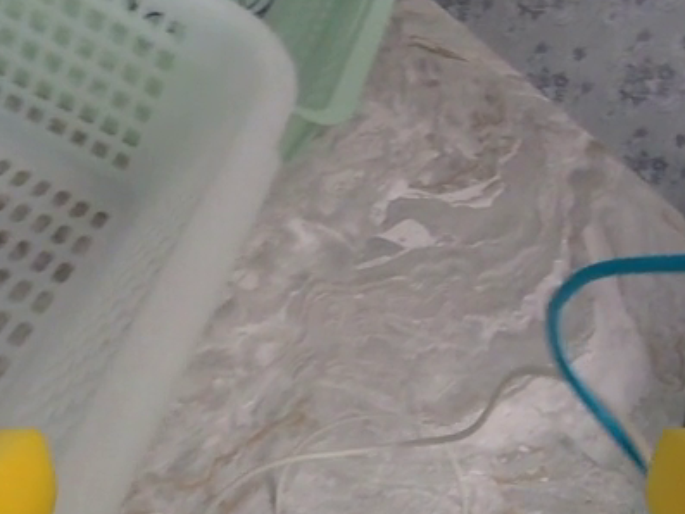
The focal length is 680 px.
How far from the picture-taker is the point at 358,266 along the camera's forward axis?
0.362 meters

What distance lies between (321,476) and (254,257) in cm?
10.7

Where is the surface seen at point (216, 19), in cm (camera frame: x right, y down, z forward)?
(-4.8, -9.1, 25.4)

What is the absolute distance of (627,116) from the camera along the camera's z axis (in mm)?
589

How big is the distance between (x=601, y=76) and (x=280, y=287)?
1.298 ft

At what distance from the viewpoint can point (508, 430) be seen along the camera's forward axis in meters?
0.351

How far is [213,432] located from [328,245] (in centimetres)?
11.9

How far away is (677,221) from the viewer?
20.85 inches

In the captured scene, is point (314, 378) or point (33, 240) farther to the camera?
point (314, 378)

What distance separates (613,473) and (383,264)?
6.52 inches

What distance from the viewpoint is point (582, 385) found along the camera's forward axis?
390mm

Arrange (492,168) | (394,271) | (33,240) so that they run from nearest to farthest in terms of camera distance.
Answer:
(33,240) < (394,271) < (492,168)

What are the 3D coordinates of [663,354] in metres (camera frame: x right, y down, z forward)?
(0.206, 0.062, 0.438)

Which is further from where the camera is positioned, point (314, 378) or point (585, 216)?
point (585, 216)

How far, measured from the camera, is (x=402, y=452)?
31.7 cm

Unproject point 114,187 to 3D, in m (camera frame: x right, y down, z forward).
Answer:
(-0.104, -0.032, 0.306)

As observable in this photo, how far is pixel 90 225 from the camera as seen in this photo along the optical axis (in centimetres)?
29.7

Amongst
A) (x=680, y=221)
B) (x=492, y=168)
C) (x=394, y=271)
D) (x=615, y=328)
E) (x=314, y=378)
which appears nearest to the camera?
(x=314, y=378)

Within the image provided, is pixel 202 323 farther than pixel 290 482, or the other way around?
pixel 290 482

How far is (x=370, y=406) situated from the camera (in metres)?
0.322

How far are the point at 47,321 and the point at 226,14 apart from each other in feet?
0.457

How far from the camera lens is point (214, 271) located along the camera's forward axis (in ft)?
0.645

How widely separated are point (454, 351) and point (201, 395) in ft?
0.459
